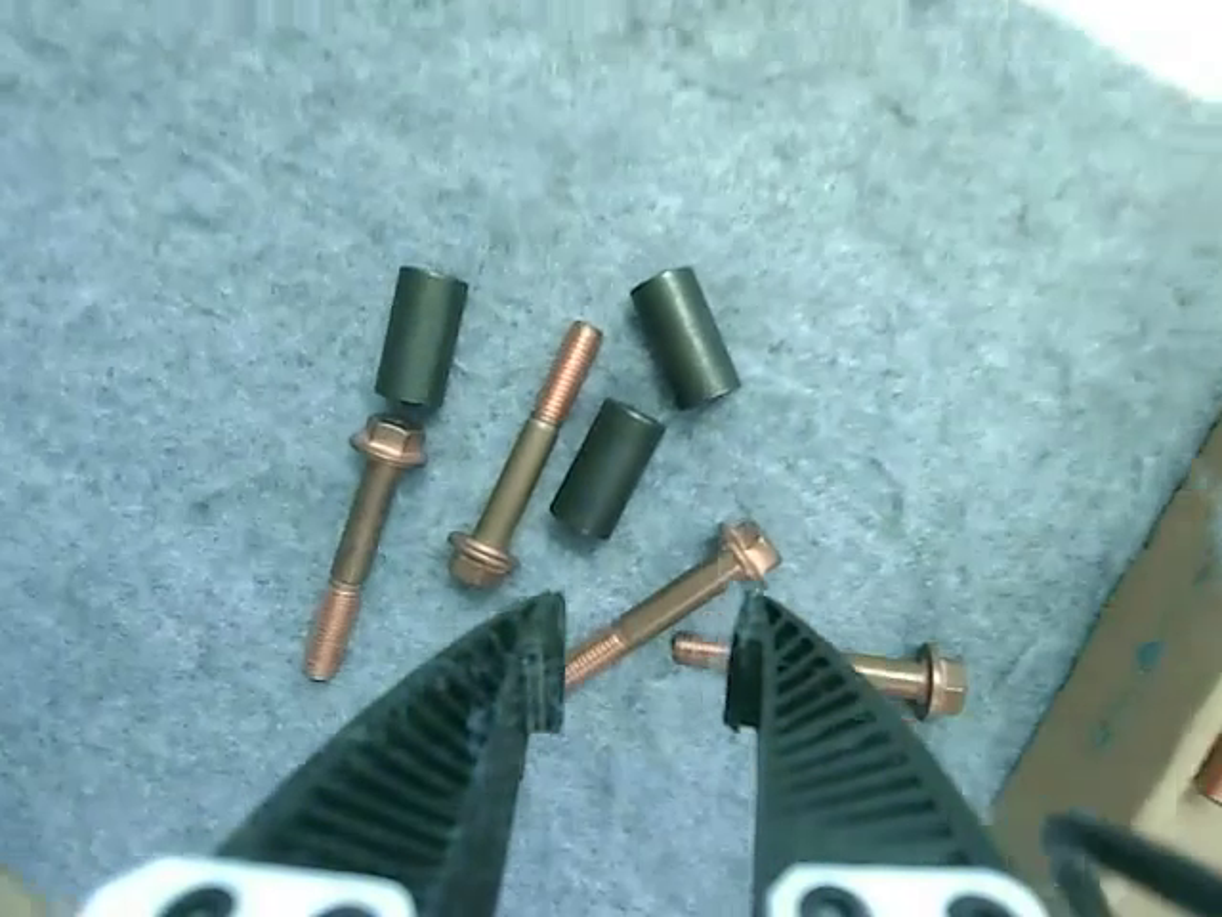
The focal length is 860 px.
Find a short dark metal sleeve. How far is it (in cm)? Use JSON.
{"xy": [684, 342], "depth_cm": 21.6}
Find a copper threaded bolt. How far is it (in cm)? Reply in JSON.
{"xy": [392, 447], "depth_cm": 22.0}
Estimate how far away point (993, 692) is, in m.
0.233
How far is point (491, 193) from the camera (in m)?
0.231
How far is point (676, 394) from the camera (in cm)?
22.1
